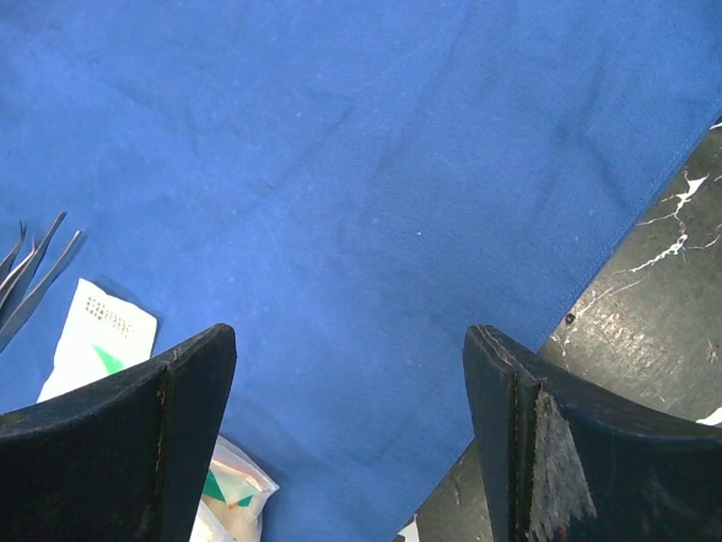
- What's the depth of point [529, 432] in this frame?
- approximately 3.6 inches
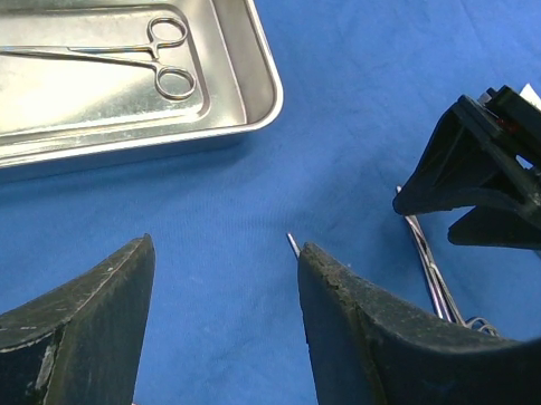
- What's the depth of point [323, 320] in this frame?
- approximately 4.4 inches
